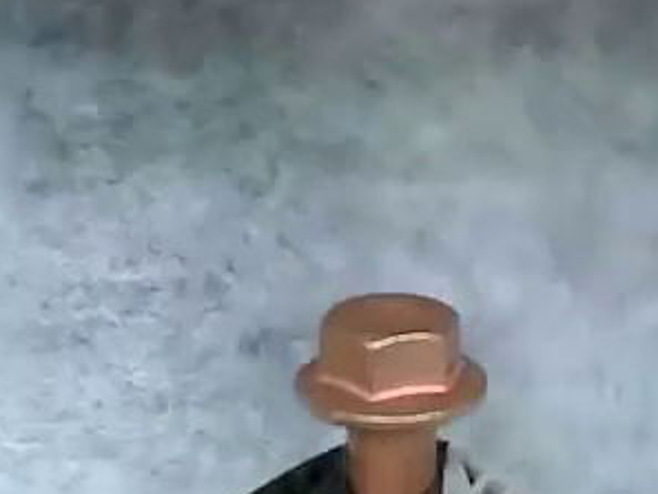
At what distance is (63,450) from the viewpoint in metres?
0.140

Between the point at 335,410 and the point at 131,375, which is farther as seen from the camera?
the point at 131,375

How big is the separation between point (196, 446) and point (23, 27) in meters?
0.057

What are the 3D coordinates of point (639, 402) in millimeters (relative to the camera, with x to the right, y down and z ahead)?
(40, 20, 126)

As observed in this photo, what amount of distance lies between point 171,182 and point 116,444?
4.0 cm

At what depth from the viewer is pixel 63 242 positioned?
12.7cm

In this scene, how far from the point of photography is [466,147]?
0.115m

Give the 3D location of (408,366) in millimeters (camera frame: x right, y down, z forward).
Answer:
(8, 13, 105)

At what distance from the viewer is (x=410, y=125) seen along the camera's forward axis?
11.5 cm

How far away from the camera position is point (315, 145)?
0.118 m

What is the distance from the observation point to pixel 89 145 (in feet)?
0.399

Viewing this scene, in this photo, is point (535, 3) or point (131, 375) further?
point (131, 375)

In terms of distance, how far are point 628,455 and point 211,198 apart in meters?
0.064

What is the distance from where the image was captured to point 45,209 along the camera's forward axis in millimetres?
126

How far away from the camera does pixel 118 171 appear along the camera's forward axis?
4.81 inches

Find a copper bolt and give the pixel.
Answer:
(393,377)
